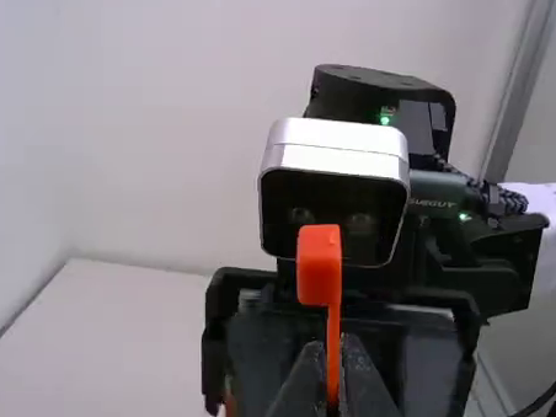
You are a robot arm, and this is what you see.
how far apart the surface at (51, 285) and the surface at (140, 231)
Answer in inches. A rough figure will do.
7 in
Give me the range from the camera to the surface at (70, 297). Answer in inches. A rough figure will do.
35 in
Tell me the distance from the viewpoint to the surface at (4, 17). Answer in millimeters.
692 mm
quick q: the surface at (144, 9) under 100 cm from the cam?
yes
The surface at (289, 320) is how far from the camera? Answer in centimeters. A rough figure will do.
16 cm
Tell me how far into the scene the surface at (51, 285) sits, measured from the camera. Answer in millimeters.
913 mm
